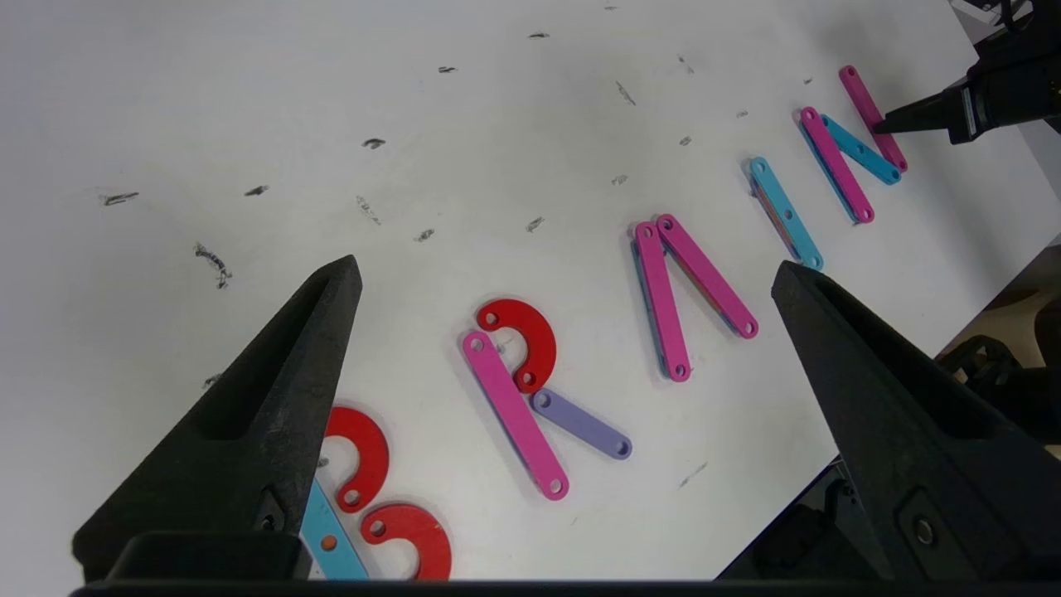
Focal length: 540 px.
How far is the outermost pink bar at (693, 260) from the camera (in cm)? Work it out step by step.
Real span ≈ 13.0 cm
Edge pixels: (659, 217), (754, 336)
Span in the image = √((754 - 659)² + (336 - 217)²) = 152 px
Distance = focal length × real span / span in the image = 540 × 13.0 / 152 = 46.2 cm
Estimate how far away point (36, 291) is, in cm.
30.5
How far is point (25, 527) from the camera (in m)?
0.284
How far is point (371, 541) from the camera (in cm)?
32.9
